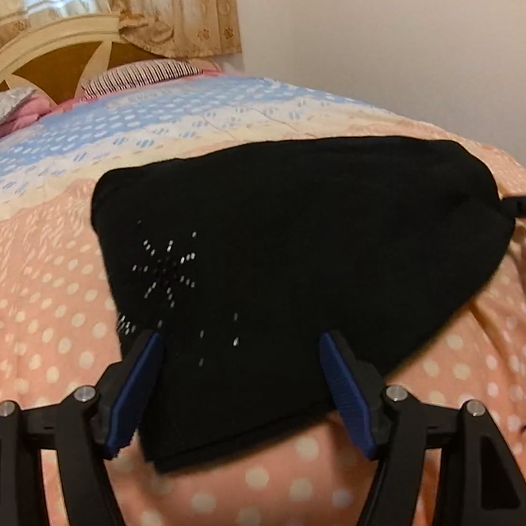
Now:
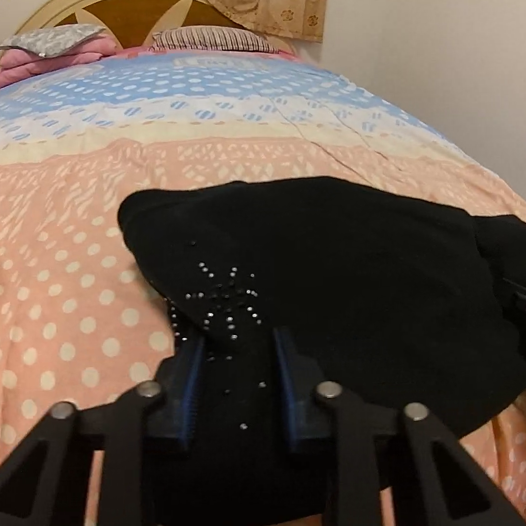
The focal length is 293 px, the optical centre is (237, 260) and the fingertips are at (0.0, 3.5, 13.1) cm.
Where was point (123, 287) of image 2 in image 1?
[102, 283]
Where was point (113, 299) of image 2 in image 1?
[96, 295]
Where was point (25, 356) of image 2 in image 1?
[31, 362]
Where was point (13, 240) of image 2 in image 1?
[3, 284]
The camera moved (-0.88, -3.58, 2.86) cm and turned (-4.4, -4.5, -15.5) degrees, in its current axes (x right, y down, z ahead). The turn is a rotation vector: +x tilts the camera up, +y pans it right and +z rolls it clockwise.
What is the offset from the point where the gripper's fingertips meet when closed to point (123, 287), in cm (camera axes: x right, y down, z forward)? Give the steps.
Same point in image 1: (102, 283)
Lens distortion: large, but it mostly cancels out here
With the camera's turn undone = (102, 283) rotated by (4.4, 4.5, 15.5) degrees = (130, 228)
Shift in y = 228 - 287 = -59 px
Pixels from centre = 228 - 260 = -32 px
Depth = (focal length · move down - pixels from centre · move ahead) / shift = (293 · (-3.58) - (-32) · 2.86) / (-59) = (-1048.94 - (-91.52)) / (-59) = -957.42 / (-59) = 16.2 cm
Right of the camera ≈ -6.7 cm
Down from the camera ≈ 1.6 cm
Offset = (right, down, depth) - fingertips = (-6.7, 1.6, 16.2) - (0.0, 3.5, 13.1) = (-6.7, -1.9, 3.1) cm
Between the fingers? no
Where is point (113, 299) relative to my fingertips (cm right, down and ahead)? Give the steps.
Same point in image 1: (96, 295)
Lens distortion: large, but it mostly cancels out here
With the camera's turn undone = (96, 295) rotated by (4.4, 4.5, 15.5) degrees = (122, 237)
Shift in y = 237 - 299 = -62 px
Pixels from centre = 237 - 260 = -23 px
Depth = (focal length · move down - pixels from centre · move ahead) / shift = (293 · (-3.58) - (-23) · 2.86) / (-62) = (-1048.94 - (-65.78)) / (-62) = -983.16 / (-62) = 15.9 cm
Right of the camera ≈ -7.3 cm
Down from the camera ≈ 2.3 cm
Offset = (right, down, depth) - fingertips = (-7.3, 2.3, 15.9) - (0.0, 3.5, 13.1) = (-7.3, -1.2, 2.8) cm
Between the fingers? no
